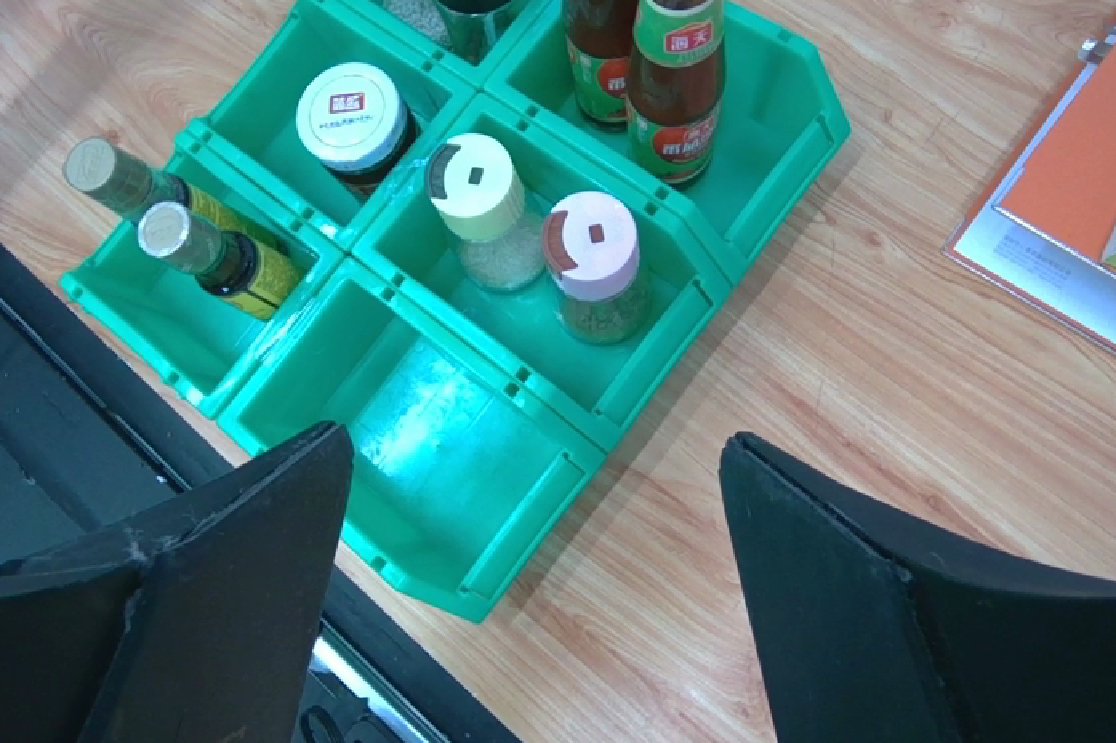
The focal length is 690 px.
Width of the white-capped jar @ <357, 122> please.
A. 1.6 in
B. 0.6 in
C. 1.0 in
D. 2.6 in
D
